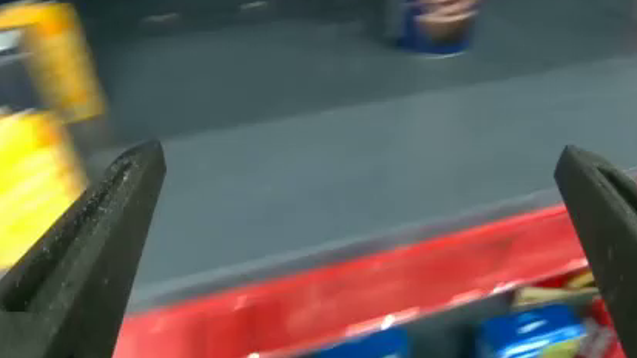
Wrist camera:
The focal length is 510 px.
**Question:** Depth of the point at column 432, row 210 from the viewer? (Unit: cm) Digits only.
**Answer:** 26.6

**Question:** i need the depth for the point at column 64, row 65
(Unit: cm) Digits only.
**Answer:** 30.7

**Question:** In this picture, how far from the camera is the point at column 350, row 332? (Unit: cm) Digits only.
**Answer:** 25.8

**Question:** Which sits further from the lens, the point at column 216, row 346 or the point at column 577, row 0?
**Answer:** point at column 577, row 0

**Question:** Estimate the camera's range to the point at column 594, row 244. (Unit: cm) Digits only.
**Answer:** 10.8

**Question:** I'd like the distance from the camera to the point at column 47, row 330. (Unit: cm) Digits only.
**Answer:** 7.2

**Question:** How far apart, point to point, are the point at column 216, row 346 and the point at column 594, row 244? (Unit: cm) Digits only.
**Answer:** 18.0

